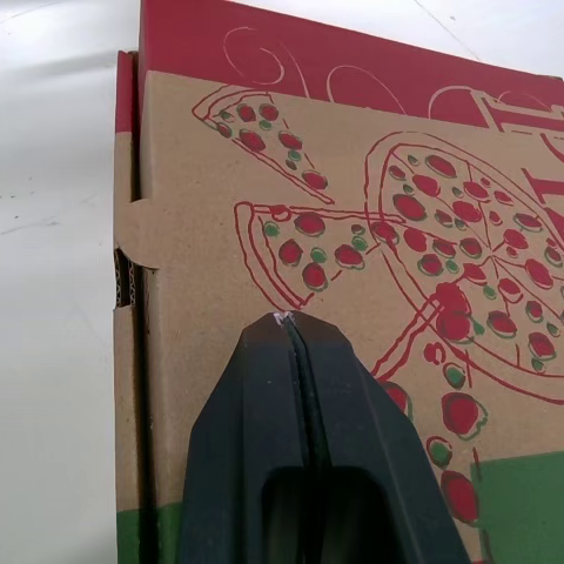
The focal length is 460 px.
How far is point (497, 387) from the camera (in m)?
0.114
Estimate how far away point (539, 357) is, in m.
0.124
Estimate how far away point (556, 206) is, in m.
0.168
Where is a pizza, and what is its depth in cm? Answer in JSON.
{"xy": [487, 275], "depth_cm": 13.5}
